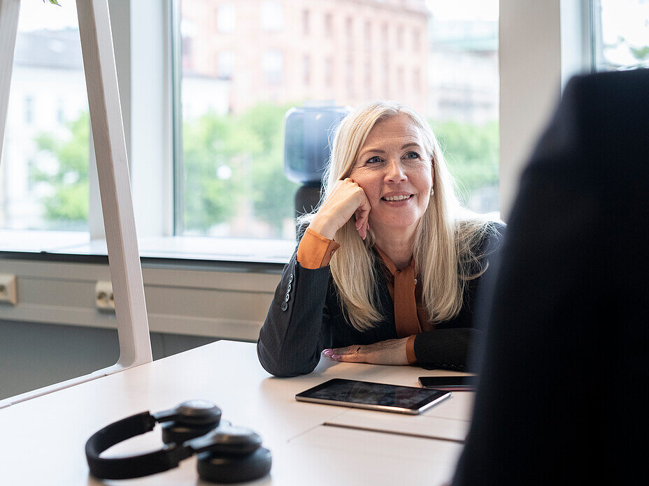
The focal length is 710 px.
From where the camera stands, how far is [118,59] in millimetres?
2681

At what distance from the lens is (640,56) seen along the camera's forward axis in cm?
201

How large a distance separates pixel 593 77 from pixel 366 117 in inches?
54.6

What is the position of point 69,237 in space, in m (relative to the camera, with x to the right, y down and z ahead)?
(-1.05, -0.02, 2.93)

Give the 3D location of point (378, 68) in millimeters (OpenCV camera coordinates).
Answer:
(187, -612, 2463)

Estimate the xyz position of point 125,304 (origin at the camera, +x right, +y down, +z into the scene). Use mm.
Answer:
(-415, 128, 1481)

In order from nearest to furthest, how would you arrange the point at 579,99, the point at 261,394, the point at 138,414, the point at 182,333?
the point at 579,99 < the point at 138,414 < the point at 261,394 < the point at 182,333

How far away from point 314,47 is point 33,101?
1.29m

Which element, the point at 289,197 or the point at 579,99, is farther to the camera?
the point at 289,197

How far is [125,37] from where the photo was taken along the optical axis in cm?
266

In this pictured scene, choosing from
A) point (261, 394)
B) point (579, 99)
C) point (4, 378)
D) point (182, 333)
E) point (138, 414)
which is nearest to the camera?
point (579, 99)

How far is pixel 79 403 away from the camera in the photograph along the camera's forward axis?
1.21m

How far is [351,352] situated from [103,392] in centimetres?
53

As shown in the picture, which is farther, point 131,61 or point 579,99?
point 131,61

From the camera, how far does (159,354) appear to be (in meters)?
2.51

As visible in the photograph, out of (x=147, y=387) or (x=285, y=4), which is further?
(x=285, y=4)

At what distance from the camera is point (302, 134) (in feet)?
7.16

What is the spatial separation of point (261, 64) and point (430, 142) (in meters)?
1.11

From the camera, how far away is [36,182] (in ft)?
10.00

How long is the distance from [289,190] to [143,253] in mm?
588

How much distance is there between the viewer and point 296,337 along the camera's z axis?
4.68 ft

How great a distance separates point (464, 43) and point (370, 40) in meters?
0.36

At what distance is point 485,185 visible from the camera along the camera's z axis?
7.51ft
